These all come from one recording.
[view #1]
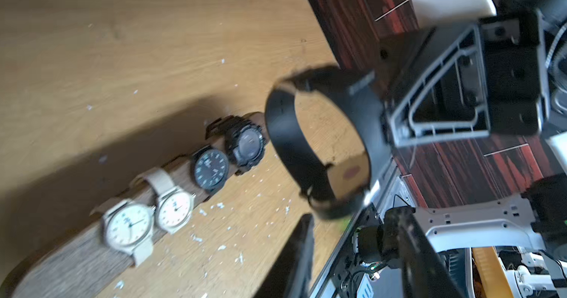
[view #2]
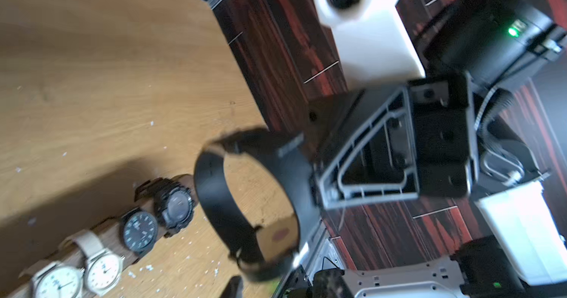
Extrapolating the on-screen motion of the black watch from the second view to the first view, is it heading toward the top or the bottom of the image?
the top
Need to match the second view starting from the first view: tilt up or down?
up
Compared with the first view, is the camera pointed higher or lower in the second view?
higher
